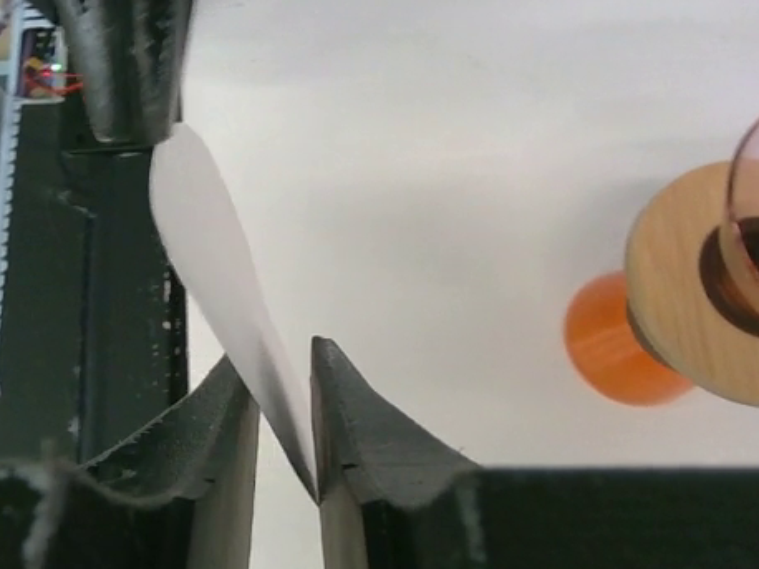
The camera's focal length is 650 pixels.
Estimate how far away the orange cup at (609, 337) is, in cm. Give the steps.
Actual size ≈ 8.4 cm
Edges: (580, 290), (652, 405)
Size in the image = √((652 − 580)² + (405 − 290)²) = 136 px
Distance = focal length × actual size ÷ size in the image = 650 × 8.4 ÷ 136 = 40.1 cm
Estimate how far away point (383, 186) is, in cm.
47.1
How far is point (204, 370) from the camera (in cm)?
43.4
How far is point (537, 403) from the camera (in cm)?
42.0
